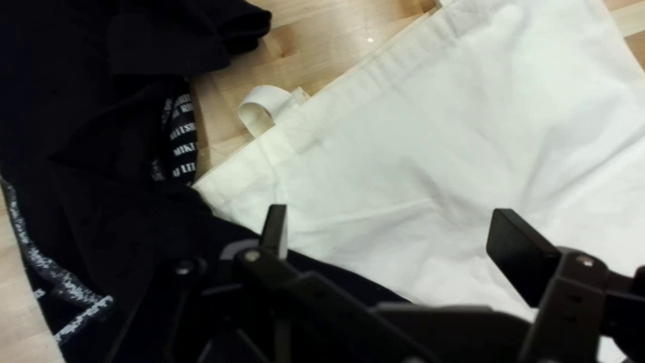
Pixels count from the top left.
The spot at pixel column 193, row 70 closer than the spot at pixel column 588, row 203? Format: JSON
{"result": true}
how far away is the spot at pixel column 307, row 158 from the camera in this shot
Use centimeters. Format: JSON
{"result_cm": 30.9}
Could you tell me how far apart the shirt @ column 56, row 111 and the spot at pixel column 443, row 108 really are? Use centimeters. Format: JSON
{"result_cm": 31.0}
